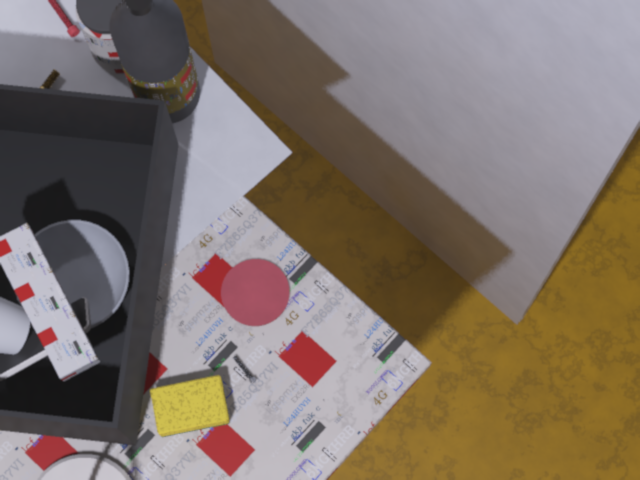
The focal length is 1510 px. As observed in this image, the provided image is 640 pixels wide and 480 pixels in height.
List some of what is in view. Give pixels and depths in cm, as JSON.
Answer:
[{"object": "sponge", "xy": [189, 406], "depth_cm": 187.0}, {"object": "coaster", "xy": [255, 292], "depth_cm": 193.8}]

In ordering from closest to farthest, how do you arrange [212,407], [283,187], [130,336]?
[130,336]
[212,407]
[283,187]

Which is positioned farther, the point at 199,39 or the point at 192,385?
the point at 199,39

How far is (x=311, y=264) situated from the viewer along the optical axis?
1.951m

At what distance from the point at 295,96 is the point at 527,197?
658 millimetres

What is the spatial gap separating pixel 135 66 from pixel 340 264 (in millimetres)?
1126

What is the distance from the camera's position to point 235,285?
6.368ft

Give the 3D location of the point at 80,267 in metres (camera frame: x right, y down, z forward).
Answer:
(-0.309, 0.035, 1.945)

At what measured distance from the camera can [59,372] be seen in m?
1.777

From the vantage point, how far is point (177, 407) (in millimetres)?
1870

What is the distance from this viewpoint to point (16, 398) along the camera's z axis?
1.907 metres

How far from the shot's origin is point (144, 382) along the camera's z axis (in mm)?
1909

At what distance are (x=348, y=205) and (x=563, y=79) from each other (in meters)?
1.163

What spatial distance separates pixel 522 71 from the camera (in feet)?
6.028

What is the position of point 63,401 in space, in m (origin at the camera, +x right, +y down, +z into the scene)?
(-0.324, 0.204, 1.906)

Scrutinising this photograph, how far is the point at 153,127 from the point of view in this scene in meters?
1.914

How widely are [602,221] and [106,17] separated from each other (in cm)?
131.1

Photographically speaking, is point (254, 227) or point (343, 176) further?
point (343, 176)
